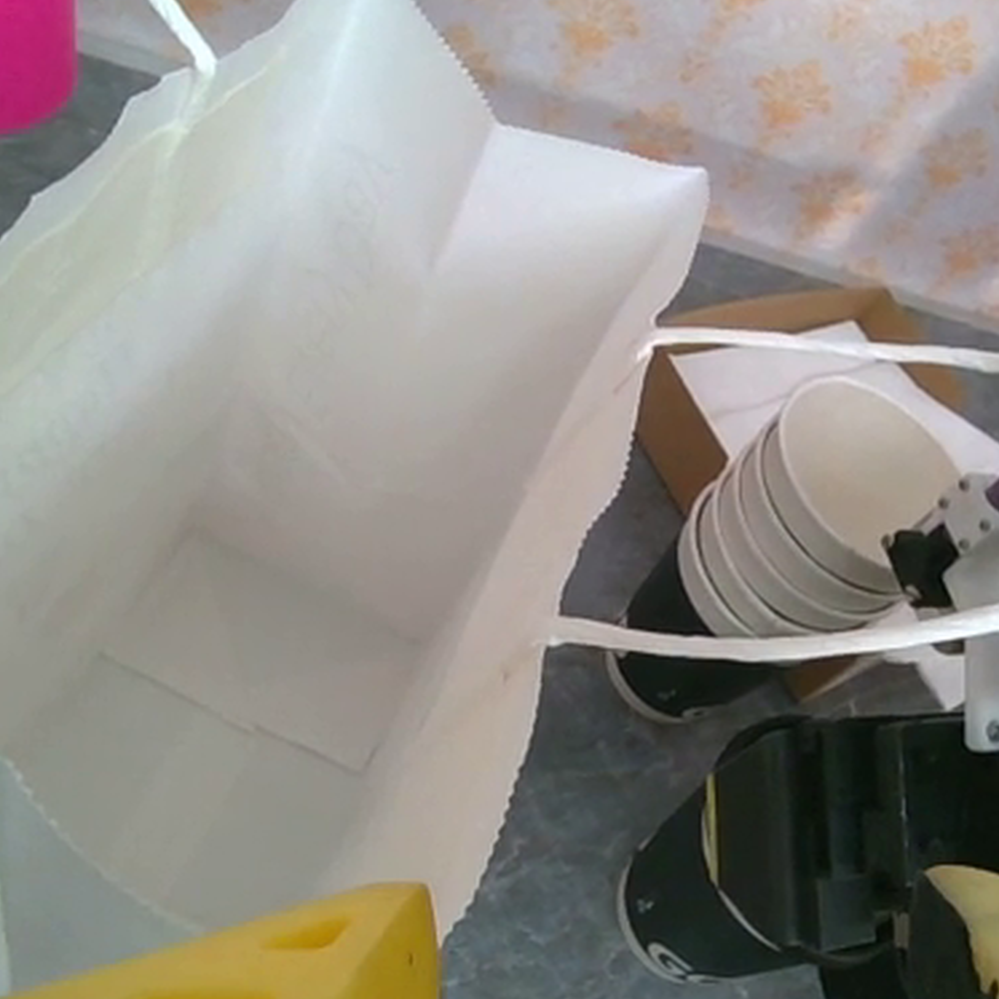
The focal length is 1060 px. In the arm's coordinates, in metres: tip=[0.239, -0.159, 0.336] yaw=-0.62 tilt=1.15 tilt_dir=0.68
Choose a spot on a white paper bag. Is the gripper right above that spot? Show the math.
White paper bag: pixel (220, 510)
Spot straight below the gripper: below the image
Error right in the image ~ -0.040 m
Error up in the image ~ 0.231 m
Image right, in the arm's axes = (cos(yaw), sin(yaw)) = (cos(-0.62), sin(-0.62)) = (0.814, -0.581)
Image up, in the arm's axes = (-sin(yaw), cos(yaw)) = (0.581, 0.814)
Move = error right * image right + error up * image up = -0.040 * (0.814, -0.581) + 0.231 * (0.581, 0.814) = (0.102, 0.211) m
New position = tip + move = (0.239, -0.159) + (0.102, 0.211) = (0.341, 0.052) m
Length of the move = sqrt(0.102**2 + 0.211**2) = 0.234 m
Lined up (within 0.02 m)? 0.234 >= 0.02, so no
